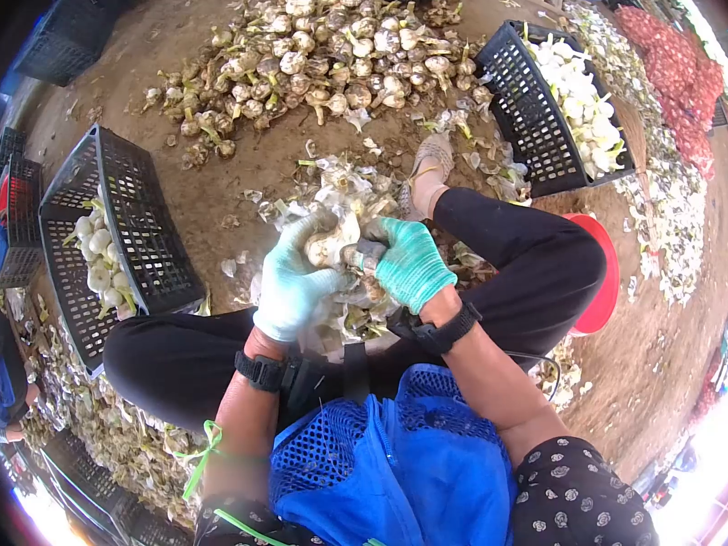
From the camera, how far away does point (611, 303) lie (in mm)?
449

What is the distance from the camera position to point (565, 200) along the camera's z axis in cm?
70.0

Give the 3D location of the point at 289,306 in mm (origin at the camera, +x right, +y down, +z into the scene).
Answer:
(-70, 31, 253)

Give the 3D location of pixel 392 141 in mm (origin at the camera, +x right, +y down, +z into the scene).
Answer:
(62, -305, 595)

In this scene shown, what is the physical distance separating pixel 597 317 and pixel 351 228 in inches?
22.17

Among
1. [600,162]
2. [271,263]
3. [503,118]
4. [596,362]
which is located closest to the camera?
[271,263]

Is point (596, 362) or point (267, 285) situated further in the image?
point (596, 362)

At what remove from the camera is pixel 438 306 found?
24.3cm

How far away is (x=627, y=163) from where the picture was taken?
457mm

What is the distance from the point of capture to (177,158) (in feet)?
1.763

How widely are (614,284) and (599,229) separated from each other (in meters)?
0.138

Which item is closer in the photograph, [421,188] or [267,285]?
[267,285]

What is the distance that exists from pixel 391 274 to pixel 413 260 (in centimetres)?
2.3

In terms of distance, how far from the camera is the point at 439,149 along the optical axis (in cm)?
56.3

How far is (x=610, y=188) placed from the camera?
72.9 centimetres

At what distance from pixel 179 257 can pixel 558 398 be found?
119.7cm

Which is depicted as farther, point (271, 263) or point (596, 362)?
point (596, 362)

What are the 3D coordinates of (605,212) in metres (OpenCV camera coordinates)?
(0.899, -0.229, 0.736)

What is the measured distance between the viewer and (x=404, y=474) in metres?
0.146

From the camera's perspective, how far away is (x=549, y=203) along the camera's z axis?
681 mm

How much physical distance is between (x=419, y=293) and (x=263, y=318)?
149 millimetres

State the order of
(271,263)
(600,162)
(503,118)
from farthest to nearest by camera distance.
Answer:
(503,118), (600,162), (271,263)

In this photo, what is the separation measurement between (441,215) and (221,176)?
49.4cm
